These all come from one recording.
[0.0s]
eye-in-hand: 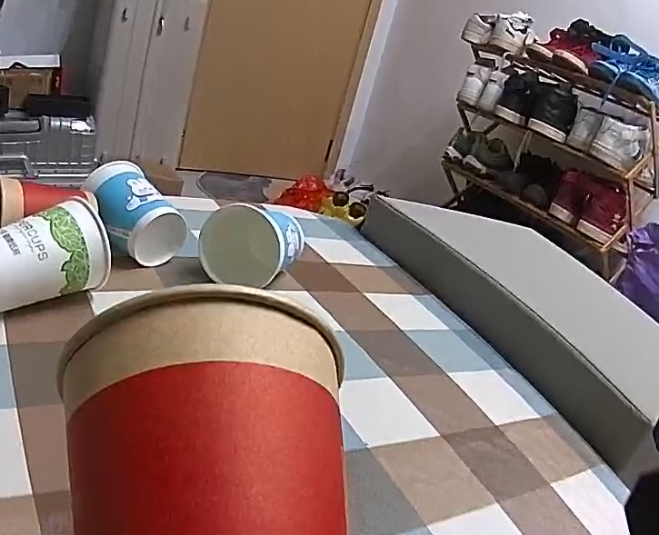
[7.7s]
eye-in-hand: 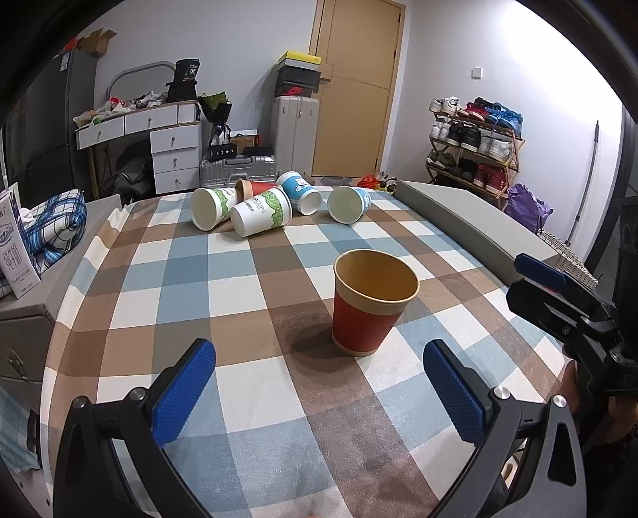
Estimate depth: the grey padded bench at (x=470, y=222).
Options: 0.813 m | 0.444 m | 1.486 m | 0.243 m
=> 0.444 m
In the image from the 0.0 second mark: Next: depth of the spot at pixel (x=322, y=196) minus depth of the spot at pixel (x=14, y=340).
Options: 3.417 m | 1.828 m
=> 1.828 m
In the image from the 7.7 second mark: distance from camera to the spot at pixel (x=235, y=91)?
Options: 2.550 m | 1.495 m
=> 1.495 m
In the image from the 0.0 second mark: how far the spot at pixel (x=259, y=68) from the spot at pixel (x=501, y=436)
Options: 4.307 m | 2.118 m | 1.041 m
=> 2.118 m
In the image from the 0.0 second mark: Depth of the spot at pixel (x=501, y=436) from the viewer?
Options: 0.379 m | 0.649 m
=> 0.379 m
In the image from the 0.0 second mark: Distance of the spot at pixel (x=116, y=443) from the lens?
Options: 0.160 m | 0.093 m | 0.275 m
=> 0.093 m
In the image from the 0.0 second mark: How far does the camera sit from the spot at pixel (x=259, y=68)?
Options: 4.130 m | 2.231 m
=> 2.231 m
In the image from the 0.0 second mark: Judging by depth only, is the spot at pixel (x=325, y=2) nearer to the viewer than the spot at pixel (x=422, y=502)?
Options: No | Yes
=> No
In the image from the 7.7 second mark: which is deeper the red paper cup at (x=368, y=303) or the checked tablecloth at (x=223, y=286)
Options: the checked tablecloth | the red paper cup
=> the checked tablecloth
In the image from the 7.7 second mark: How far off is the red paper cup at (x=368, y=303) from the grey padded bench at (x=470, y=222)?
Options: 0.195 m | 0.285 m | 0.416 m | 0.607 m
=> 0.416 m
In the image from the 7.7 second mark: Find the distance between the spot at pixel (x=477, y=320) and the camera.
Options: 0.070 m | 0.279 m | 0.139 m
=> 0.279 m
